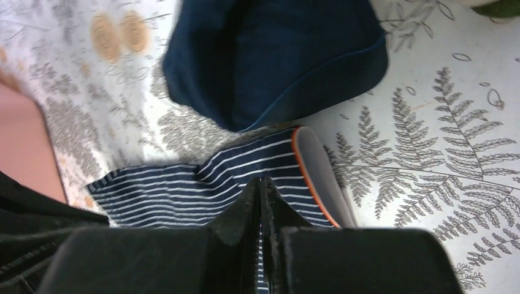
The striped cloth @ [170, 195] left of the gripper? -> yes
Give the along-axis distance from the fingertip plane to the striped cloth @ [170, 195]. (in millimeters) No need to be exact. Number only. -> 39
